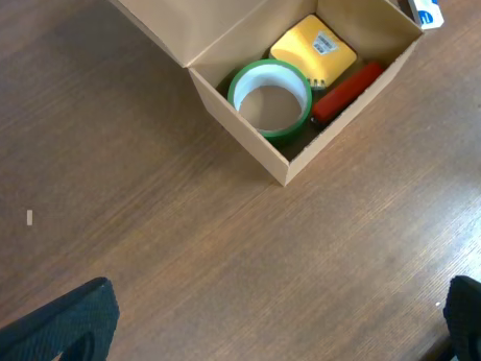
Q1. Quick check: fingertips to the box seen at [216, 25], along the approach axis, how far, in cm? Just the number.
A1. 29

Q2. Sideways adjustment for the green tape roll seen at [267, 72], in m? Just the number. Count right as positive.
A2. -0.02

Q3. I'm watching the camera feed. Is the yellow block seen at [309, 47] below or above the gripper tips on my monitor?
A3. Above.

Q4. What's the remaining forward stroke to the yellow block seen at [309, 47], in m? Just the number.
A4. 0.36

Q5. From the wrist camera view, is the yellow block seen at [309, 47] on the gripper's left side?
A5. No.

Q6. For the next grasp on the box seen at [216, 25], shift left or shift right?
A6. left

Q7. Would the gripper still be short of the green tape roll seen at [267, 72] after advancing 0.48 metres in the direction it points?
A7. No.

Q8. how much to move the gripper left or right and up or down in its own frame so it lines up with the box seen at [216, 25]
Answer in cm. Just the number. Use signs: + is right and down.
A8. (-7, -6)

